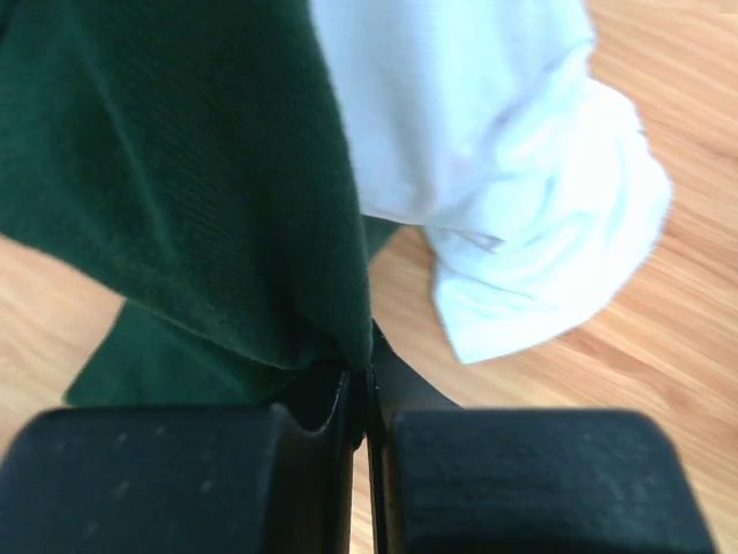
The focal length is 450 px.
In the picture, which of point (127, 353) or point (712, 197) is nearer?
point (127, 353)

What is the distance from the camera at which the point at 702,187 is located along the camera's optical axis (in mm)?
316

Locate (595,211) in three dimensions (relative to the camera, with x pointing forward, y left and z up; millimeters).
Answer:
(269, -140, 38)

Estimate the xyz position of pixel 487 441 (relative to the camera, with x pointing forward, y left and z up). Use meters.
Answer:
(0.032, -0.009, -0.012)

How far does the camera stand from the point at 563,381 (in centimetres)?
28.6

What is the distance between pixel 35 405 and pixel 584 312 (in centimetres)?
34.5

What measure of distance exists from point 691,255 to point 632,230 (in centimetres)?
8.0

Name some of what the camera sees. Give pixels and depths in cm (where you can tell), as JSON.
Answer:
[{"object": "white t-shirt", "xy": [509, 173], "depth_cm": 24.6}, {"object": "dark green t-shirt", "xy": [196, 162]}]

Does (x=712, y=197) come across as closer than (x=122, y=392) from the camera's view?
No

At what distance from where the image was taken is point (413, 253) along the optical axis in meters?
0.297

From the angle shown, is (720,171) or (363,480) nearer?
(363,480)

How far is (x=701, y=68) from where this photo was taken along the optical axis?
33.4 cm

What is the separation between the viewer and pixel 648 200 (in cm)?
27.1

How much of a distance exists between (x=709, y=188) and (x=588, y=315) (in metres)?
0.137

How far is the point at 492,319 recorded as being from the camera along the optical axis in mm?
284

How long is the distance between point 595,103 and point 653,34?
121 mm

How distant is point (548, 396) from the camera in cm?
28.4

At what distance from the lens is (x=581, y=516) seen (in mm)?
29
